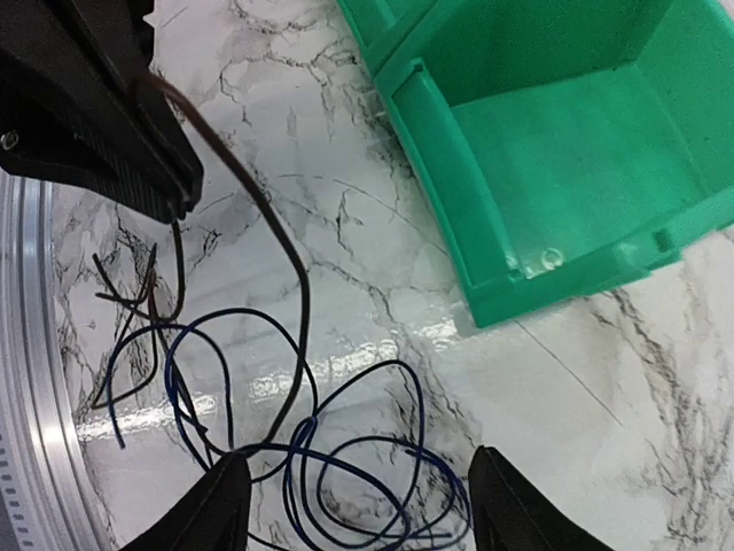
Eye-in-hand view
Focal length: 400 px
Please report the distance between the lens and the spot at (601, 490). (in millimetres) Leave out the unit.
145
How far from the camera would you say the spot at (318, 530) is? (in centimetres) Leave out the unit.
16
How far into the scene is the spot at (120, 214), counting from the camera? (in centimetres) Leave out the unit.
21
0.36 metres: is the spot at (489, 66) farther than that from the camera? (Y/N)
N
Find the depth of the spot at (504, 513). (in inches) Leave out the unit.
3
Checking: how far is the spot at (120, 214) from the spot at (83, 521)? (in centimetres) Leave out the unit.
20
